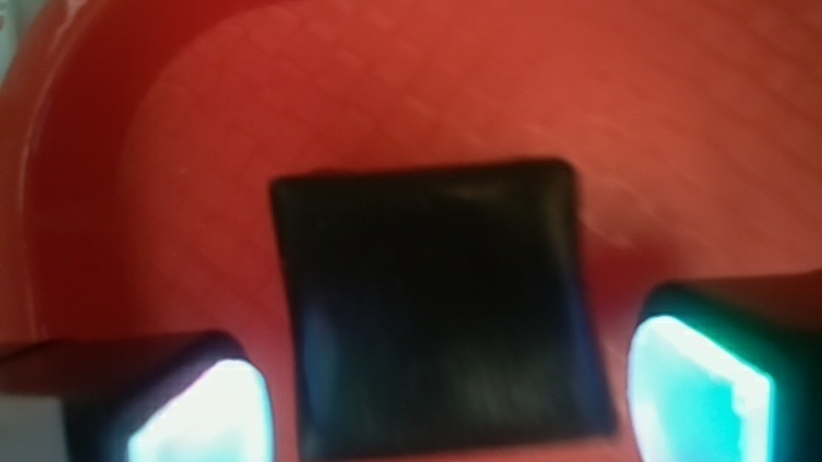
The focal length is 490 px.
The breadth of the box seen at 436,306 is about 4.0 cm.
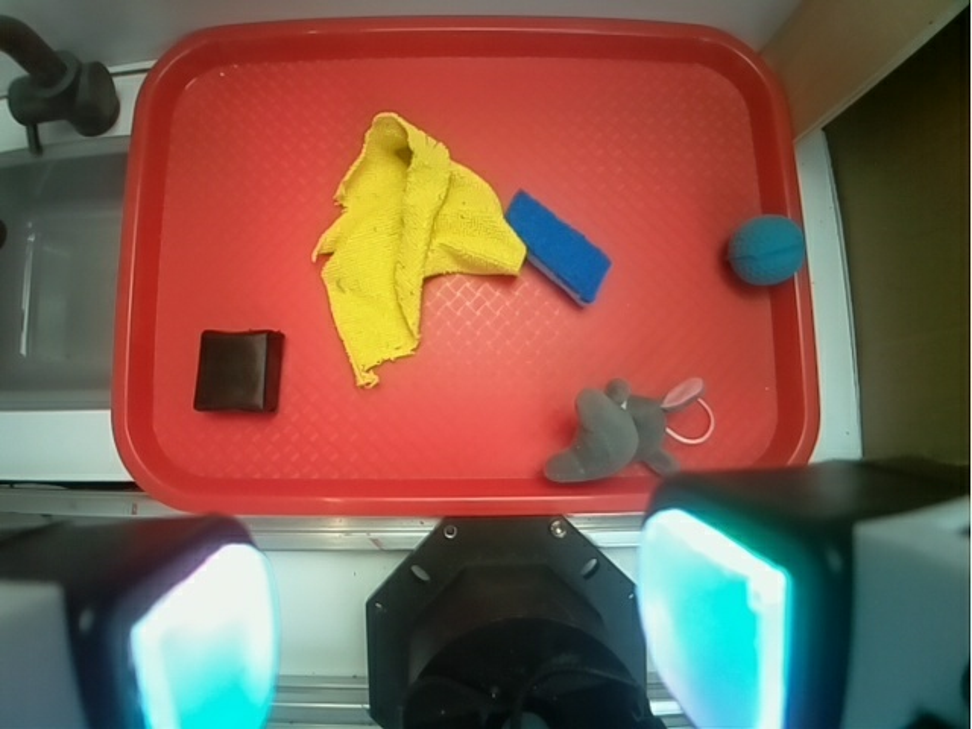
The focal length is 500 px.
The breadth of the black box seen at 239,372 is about 4.4 cm.
